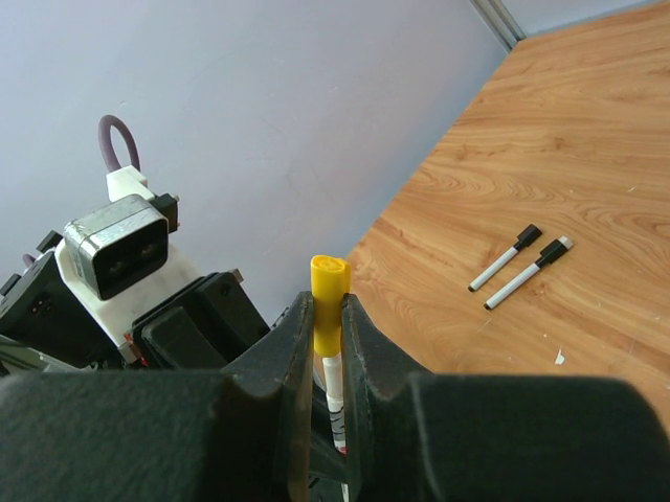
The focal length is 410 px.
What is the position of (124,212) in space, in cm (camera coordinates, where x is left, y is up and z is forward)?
(10.0, 1.7, 19.5)

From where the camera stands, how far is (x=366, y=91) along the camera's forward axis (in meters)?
0.782

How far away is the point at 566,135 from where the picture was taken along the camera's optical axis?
0.526 meters

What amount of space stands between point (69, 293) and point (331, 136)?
0.616m

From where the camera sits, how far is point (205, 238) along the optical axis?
772 millimetres

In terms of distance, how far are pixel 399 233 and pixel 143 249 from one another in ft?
1.769

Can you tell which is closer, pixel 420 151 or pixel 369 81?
pixel 369 81

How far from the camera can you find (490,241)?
0.517 metres

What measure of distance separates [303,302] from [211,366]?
97mm

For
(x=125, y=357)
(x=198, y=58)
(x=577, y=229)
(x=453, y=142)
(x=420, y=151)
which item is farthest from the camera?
(x=420, y=151)

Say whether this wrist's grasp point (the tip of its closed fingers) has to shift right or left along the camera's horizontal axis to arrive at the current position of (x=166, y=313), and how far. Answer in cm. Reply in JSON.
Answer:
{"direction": "left", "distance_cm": 7.7}

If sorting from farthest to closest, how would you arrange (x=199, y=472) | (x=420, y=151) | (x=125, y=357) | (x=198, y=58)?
(x=420, y=151)
(x=198, y=58)
(x=125, y=357)
(x=199, y=472)

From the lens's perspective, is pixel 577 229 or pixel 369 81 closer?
pixel 577 229

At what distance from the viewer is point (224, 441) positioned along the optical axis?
0.128ft

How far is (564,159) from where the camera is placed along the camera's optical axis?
0.503 m

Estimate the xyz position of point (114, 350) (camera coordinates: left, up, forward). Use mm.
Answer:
(142, -67, 263)

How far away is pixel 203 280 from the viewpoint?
230 mm

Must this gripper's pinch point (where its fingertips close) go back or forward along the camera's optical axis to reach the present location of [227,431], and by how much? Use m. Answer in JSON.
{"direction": "back", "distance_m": 0.110}

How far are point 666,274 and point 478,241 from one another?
22.0cm

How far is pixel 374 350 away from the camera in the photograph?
0.302 ft

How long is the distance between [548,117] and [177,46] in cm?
59.5

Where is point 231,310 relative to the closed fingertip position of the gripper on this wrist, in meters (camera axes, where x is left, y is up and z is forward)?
(0.048, -0.014, 0.074)

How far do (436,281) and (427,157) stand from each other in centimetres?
33.1

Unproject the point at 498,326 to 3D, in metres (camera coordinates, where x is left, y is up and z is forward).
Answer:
(-0.177, -0.083, 0.430)

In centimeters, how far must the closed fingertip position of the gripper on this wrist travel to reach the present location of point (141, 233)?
10.0

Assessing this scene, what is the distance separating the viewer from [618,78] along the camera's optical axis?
1.693ft

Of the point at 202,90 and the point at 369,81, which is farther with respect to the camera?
the point at 369,81
